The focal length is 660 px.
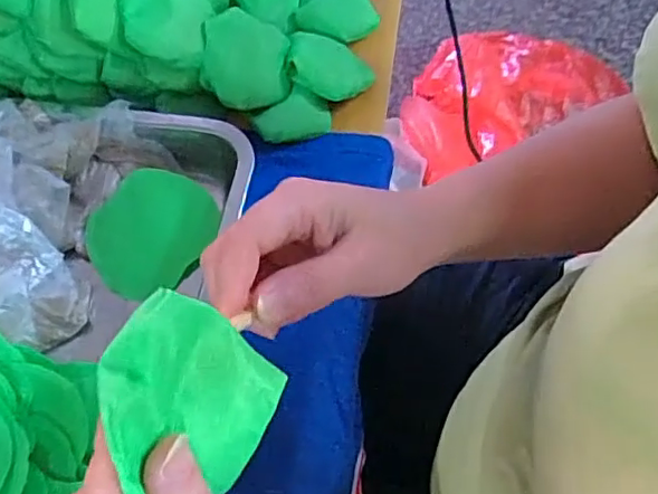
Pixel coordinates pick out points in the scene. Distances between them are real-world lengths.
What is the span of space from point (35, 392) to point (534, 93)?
1011 millimetres

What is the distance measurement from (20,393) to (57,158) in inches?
6.20

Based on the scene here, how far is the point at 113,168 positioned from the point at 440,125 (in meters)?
0.587

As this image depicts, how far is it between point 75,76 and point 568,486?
0.420 meters

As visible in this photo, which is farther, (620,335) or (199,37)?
(199,37)

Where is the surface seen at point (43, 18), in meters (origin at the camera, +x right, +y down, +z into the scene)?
(-0.198, -0.157, 0.451)

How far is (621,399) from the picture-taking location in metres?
0.264

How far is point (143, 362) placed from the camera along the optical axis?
17.9 cm

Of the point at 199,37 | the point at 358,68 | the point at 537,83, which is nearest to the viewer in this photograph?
the point at 199,37

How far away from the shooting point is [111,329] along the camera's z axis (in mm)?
443

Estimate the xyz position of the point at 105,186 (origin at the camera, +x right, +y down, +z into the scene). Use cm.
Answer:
(-16.0, -4.3, 46.5)

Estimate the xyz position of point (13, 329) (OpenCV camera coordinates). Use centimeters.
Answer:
(-19.5, 5.1, 39.7)

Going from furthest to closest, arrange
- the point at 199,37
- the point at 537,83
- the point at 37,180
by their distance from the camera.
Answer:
1. the point at 537,83
2. the point at 199,37
3. the point at 37,180

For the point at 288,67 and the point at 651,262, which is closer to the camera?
the point at 651,262

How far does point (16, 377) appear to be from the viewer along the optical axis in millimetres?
377

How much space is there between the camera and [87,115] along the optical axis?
1.524 feet

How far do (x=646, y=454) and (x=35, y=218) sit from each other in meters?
0.380

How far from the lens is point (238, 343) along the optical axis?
0.211 m

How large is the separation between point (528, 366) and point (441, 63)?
811 mm

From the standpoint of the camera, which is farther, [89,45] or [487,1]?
[487,1]

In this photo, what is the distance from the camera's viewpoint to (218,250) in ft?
0.929

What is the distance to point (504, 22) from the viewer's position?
1455mm

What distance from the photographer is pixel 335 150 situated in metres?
0.501
